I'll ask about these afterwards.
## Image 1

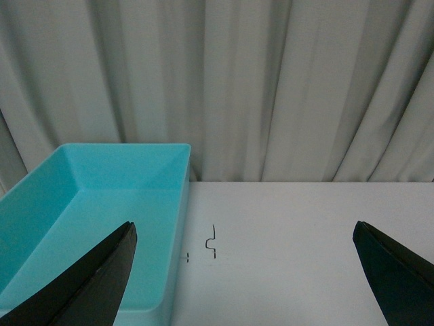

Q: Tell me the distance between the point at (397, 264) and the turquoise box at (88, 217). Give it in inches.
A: 19.1 inches
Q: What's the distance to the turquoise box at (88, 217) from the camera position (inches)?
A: 18.6 inches
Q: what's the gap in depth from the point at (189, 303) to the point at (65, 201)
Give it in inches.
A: 5.8 inches
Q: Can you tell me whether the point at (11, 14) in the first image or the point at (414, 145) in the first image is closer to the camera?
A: the point at (11, 14) in the first image
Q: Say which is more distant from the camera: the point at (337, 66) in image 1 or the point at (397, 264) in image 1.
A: the point at (337, 66) in image 1
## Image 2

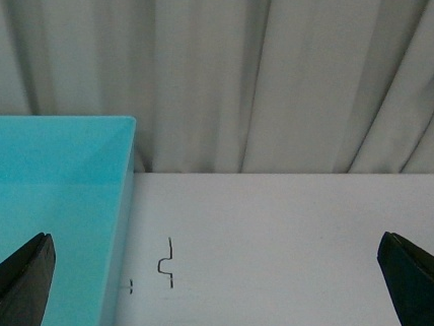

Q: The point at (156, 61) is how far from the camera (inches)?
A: 18.1 inches
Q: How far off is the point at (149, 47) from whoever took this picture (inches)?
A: 18.3 inches
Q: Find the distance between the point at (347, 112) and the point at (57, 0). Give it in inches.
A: 14.6 inches
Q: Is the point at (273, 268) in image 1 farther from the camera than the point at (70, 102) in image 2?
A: no
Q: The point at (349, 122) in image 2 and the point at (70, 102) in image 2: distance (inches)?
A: 14.2 inches
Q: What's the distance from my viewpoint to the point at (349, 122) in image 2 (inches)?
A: 21.7 inches
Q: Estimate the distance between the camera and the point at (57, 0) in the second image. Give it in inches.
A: 16.1 inches
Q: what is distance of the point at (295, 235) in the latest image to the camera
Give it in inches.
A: 19.3 inches
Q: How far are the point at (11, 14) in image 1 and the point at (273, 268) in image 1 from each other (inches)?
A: 21.1 inches
